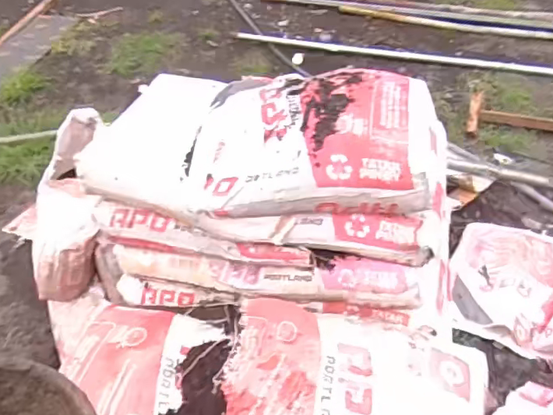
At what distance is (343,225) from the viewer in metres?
0.925

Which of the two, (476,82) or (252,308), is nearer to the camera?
(252,308)

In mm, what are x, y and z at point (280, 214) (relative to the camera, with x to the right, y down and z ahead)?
(8, 12, 905)

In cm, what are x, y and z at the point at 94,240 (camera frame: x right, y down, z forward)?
(-44.2, 7.9, 128.6)

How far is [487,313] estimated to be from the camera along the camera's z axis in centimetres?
148.7

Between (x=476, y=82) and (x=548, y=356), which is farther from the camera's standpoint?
(x=476, y=82)

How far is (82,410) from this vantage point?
1.778 feet

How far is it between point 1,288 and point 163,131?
108.3cm

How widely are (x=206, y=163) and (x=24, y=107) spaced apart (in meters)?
1.880

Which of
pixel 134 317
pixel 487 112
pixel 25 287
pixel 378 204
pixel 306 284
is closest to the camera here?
pixel 378 204

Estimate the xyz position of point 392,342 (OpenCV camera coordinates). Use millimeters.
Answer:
(209, 244, 923)

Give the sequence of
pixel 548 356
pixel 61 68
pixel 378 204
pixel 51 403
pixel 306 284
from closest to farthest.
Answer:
1. pixel 51 403
2. pixel 378 204
3. pixel 306 284
4. pixel 548 356
5. pixel 61 68

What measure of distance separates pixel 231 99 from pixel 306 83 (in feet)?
0.524

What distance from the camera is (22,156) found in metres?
2.246

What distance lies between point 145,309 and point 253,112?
1.643ft

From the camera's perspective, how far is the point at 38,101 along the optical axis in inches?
98.27

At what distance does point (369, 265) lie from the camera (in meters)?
0.954

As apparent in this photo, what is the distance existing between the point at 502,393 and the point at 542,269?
41.1 cm

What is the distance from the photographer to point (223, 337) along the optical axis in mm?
1078

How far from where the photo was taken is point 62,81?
2573 millimetres

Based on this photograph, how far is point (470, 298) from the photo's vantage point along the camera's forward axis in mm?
1538

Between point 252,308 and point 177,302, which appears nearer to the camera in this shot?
point 252,308

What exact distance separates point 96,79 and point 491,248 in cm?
203.4
